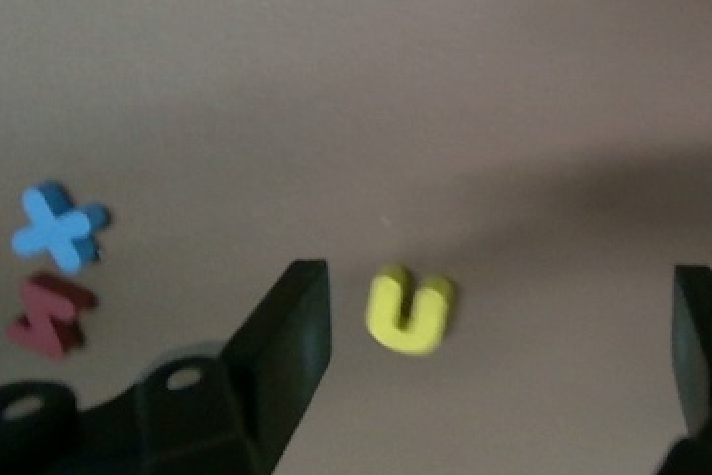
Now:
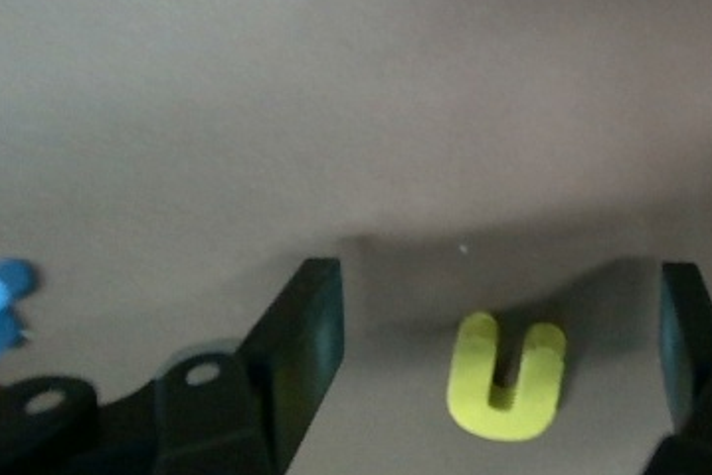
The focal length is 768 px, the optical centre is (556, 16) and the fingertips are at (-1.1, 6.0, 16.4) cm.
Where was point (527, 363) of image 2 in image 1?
[421, 300]
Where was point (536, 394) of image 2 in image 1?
[426, 322]
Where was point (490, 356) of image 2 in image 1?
[398, 293]
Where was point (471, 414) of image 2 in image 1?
[382, 332]
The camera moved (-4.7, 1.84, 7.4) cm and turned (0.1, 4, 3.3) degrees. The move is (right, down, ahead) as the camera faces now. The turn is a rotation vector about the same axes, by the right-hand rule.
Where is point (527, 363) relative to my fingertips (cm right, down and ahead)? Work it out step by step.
Match in image 1: (421, 300)
Lens distortion: small
Without the rotation = (421, 300) rotated by (-0.1, -4, -3.3) degrees = (382, 315)
Parallax in x = 382 - 527 = -145 px
Pixels from centre = 382 - 556 = -174 px
Depth = (focal length * move right - pixels from centre * move ahead) / parallax = (768 * (-4.7) - (-174) * 7.4) / (-145) = (-3609.6 - (-1287.6)) / (-145) = -2322 / (-145) = 16.0 cm
Right of the camera = (x - centre x) * depth / focal length = (527 - 556) * 16.0 / 768 = -0.6 cm
Down from the camera = (y - centre y) * depth / focal length = (363 - 16) * 16.0 / 768 = 7.2 cm
Offset = (right, down, depth) - fingertips = (-0.6, 7.2, 16.0) - (-1.1, 6.0, 16.4) = (0.5, 1.2, -0.4) cm
Between the fingers? maybe
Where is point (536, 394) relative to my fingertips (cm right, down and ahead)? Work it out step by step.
Match in image 1: (426, 322)
Lens distortion: small
Without the rotation = (426, 322) rotated by (-0.1, -4, -3.3) degrees = (388, 336)
Parallax in x = 388 - 536 = -148 px
Pixels from centre = 388 - 556 = -168 px
Depth = (focal length * move right - pixels from centre * move ahead) / parallax = (768 * (-4.7) - (-168) * 7.4) / (-148) = (-3609.6 - (-1243.2)) / (-148) = -2366.4 / (-148) = 16.0 cm
Right of the camera = (x - centre x) * depth / focal length = (536 - 556) * 16.0 / 768 = -0.4 cm
Down from the camera = (y - centre y) * depth / focal length = (394 - 16) * 16.0 / 768 = 7.9 cm
Offset = (right, down, depth) - fingertips = (-0.4, 7.9, 16.0) - (-1.1, 6.0, 16.4) = (0.7, 1.9, -0.4) cm
Between the fingers? no
